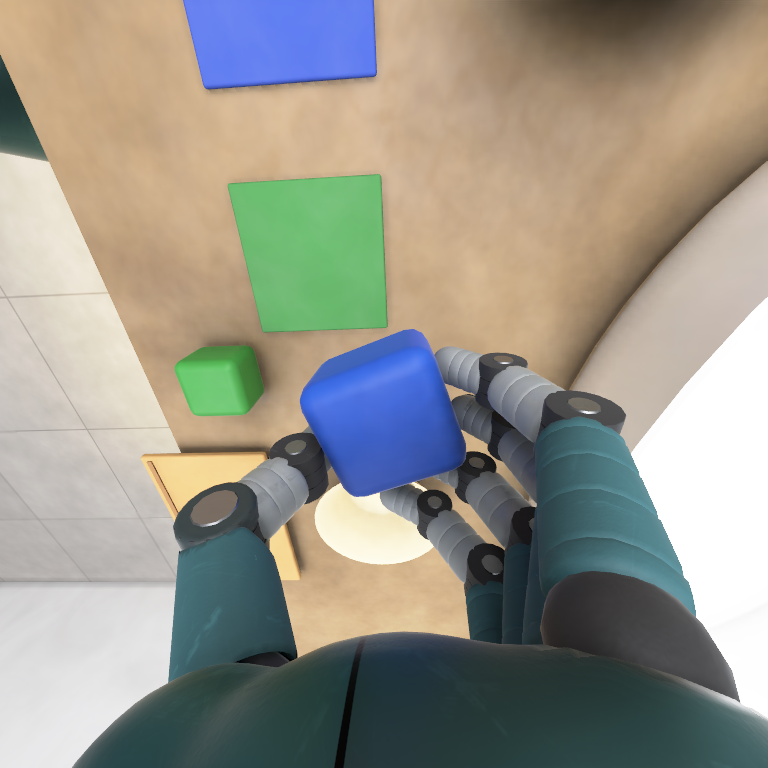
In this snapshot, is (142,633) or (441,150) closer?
(441,150)

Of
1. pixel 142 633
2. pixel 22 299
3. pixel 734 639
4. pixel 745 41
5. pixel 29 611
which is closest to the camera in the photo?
pixel 745 41

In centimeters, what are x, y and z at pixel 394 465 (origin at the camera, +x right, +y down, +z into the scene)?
(0.4, 3.0, 11.0)

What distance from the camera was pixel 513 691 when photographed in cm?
2.7

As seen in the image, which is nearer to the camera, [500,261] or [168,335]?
[500,261]

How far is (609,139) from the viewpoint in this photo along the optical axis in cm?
19.8

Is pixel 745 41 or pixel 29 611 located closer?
pixel 745 41

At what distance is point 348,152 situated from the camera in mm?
205

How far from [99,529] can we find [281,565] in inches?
82.13

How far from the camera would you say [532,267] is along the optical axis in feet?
0.772

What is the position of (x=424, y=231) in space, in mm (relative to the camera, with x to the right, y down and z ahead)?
(30, -114, 226)

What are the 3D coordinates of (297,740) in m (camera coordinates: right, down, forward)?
(-0.007, 0.029, 0.025)

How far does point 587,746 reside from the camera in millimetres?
24

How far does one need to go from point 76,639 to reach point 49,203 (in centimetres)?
223.1

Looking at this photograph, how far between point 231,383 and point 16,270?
4.950ft

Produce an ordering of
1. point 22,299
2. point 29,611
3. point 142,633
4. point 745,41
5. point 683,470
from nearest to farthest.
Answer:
point 745,41 < point 683,470 < point 22,299 < point 142,633 < point 29,611

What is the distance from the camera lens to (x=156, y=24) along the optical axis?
0.180 m

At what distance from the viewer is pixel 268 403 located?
30.0cm

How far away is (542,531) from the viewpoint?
53 mm

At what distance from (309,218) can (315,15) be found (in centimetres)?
10.4

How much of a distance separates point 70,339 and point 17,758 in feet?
6.016

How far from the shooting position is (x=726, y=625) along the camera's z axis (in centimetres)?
42.6

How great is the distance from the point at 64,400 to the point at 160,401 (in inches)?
61.52
